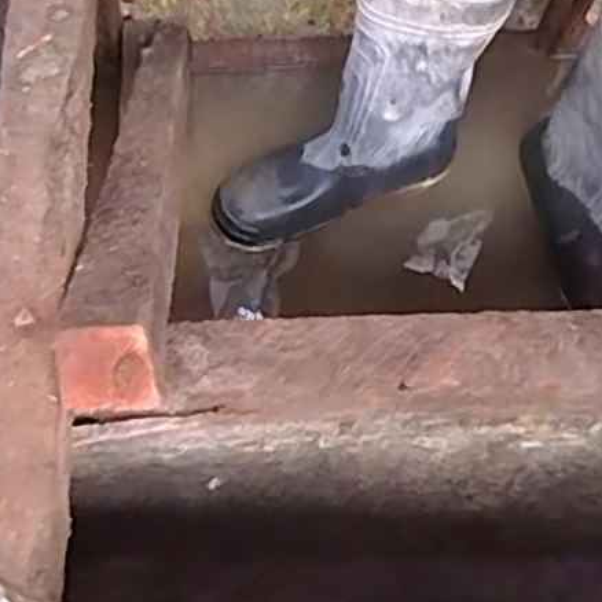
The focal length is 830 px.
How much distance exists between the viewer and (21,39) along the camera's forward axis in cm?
44.4

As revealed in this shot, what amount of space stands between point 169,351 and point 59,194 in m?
0.098

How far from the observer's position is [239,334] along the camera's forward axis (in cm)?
42.5

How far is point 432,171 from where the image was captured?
94.8 centimetres

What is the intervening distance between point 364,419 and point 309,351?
4.9cm

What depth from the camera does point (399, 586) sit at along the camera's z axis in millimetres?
814

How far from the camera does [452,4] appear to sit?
72.1 cm

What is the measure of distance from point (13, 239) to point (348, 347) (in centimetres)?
17.5

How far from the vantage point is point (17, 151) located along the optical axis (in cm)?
41.5

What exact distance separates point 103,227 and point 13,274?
67 millimetres

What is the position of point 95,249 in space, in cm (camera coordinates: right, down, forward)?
(-10.6, -2.7, 41.6)

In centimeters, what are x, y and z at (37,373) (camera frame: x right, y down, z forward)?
(-11.7, 3.1, 36.5)

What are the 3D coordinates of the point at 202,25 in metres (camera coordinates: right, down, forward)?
(-0.124, -0.347, 0.998)

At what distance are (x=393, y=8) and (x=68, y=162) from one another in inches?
16.65

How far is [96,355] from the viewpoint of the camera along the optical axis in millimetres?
353

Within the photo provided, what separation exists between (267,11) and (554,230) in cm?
42.3

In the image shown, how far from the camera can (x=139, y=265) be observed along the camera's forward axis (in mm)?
396

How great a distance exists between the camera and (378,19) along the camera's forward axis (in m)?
0.750
